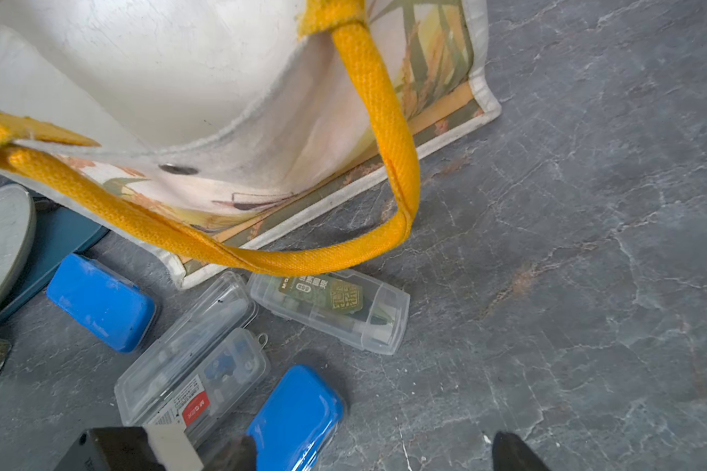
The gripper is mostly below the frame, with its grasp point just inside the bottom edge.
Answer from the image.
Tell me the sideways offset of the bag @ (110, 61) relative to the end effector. left by 180 mm
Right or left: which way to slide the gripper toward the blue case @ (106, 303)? left
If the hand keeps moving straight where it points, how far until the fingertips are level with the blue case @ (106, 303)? 220 mm
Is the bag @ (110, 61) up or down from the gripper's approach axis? up
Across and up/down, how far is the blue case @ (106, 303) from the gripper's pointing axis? left by 260 mm, then down by 111 mm
